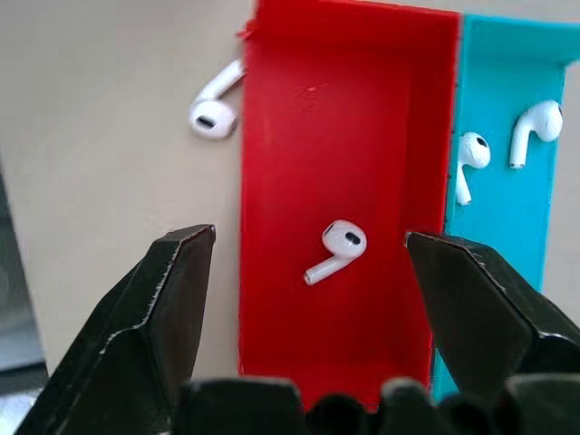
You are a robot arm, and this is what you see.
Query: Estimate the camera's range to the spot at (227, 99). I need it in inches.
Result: 5.9 in.
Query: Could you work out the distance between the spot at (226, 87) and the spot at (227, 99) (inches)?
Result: 0.3 in.
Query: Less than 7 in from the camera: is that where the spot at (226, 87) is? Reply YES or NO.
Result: YES.
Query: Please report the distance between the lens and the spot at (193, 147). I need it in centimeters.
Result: 15.4 cm.
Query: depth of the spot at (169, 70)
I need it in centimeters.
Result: 15.0 cm.
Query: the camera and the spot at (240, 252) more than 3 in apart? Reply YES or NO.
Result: YES.
